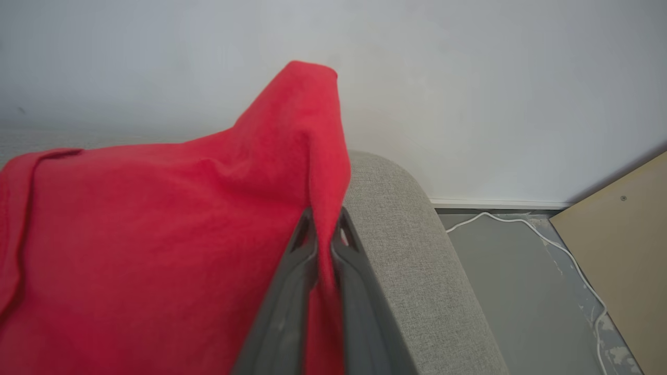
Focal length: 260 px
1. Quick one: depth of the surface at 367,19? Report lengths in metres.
approx. 0.300 metres
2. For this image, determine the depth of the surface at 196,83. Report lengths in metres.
approx. 0.324 metres
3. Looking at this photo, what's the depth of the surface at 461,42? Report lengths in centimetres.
approx. 33.8 centimetres
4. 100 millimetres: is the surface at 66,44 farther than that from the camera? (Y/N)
Y
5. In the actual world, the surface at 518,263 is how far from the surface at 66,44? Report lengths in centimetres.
approx. 78.1 centimetres
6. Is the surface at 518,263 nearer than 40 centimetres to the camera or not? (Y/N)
N
